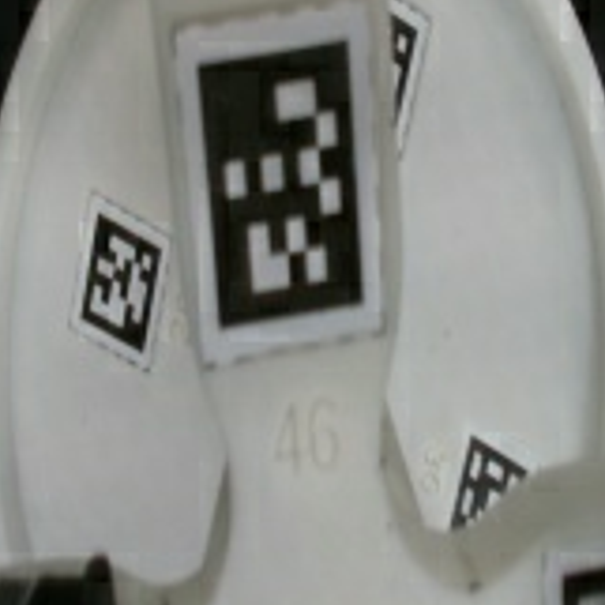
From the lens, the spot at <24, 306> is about 179 millimeters away.
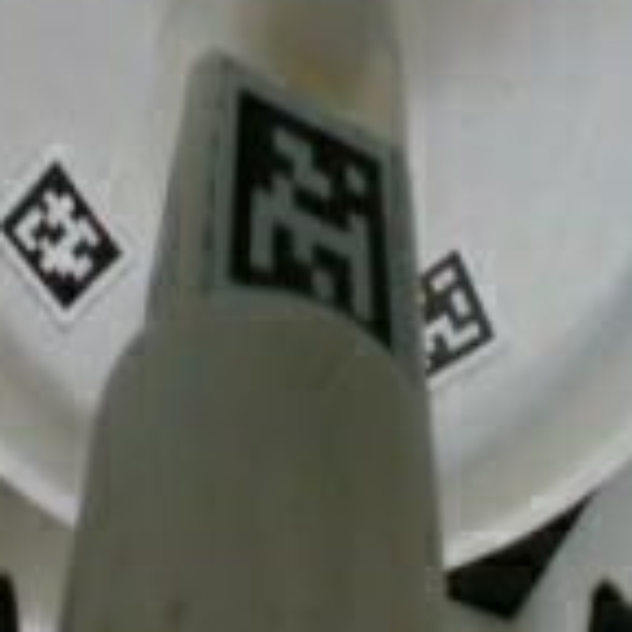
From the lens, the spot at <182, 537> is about 63 millimeters away.
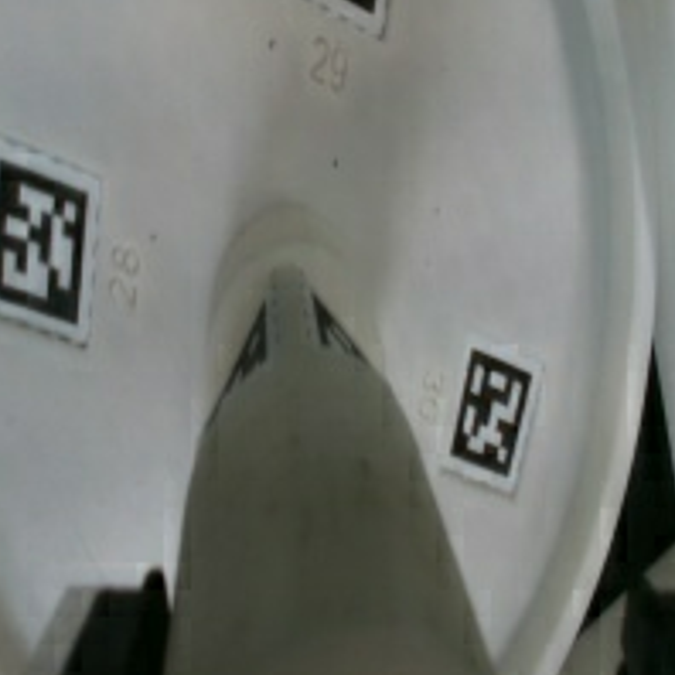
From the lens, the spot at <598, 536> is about 166 millimeters away.
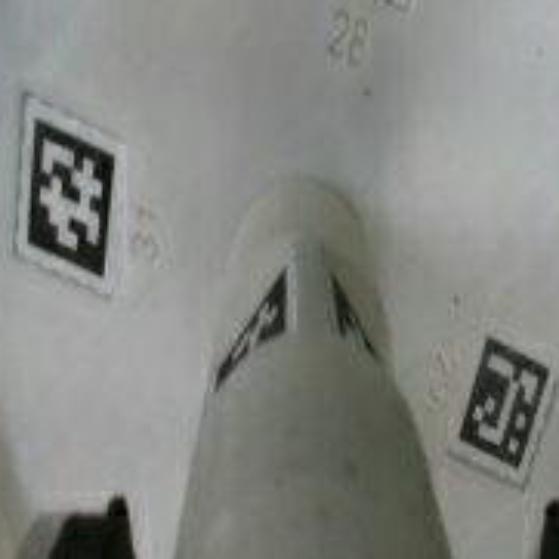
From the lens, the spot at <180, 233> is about 130 millimeters away.
